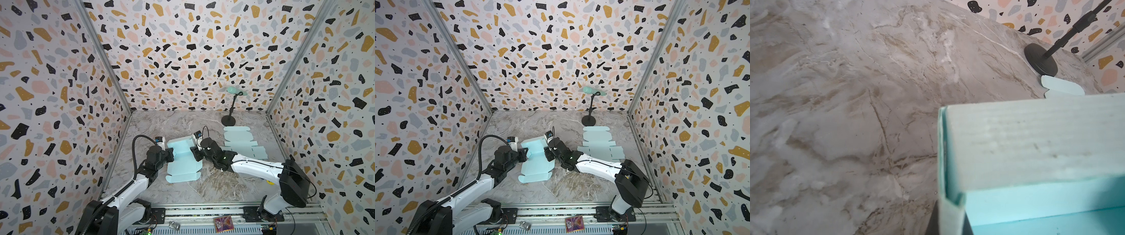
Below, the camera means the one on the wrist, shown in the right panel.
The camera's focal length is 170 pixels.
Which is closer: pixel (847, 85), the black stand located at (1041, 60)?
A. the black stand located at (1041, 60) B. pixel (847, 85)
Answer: B
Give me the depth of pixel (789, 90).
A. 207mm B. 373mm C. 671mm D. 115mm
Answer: A
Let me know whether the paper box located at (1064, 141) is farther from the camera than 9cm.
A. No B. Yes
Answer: A
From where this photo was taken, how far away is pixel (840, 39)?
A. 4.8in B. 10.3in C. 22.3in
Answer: B
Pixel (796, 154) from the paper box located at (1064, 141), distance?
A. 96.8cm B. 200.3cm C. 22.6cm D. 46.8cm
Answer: C
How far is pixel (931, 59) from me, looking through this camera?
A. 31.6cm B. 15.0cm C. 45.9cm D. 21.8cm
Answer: A
